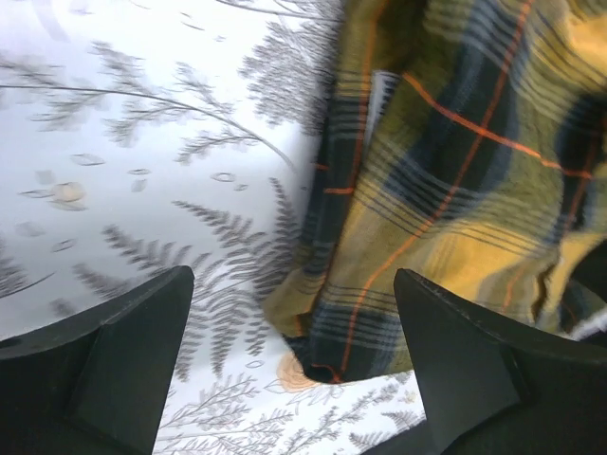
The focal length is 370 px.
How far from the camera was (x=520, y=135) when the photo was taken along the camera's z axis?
5.77 inches

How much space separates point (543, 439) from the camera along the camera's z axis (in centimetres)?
6.4

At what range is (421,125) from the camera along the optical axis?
0.140 m

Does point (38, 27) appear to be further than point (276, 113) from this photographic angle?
No

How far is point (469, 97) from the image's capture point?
0.135 meters

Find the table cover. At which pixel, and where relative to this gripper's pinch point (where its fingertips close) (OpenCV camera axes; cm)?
[114,143], offset (-6.6, -5.0, -1.3)

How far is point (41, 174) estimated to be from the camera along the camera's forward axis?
0.130 meters

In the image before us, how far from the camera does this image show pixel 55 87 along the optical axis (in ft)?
0.403

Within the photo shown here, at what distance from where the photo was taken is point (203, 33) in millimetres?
136

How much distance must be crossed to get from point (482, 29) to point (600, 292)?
0.247 m

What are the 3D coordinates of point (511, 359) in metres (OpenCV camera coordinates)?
(0.041, 0.024, 0.070)

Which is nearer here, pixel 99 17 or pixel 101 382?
pixel 101 382

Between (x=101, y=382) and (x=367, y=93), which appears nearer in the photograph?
(x=101, y=382)

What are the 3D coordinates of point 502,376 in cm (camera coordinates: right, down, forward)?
(4.1, 2.9, 7.3)

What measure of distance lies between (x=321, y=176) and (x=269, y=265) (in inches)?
2.13

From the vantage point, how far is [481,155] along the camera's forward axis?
14.0 centimetres

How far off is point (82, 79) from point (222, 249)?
3.37 inches

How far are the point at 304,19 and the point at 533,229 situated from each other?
140mm
